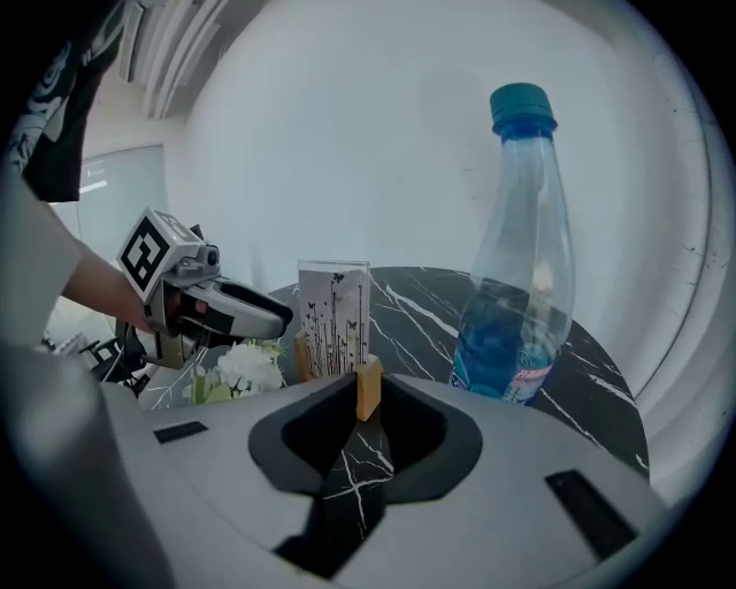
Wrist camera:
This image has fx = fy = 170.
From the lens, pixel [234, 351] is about 4.8 inches away.
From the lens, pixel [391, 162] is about 17.9 inches away.
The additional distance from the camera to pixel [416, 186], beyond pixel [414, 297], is 3.6 inches.
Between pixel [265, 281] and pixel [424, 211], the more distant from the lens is pixel [265, 281].
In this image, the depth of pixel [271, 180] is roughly 27.7 inches.
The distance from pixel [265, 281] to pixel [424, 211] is 41.4 inches.
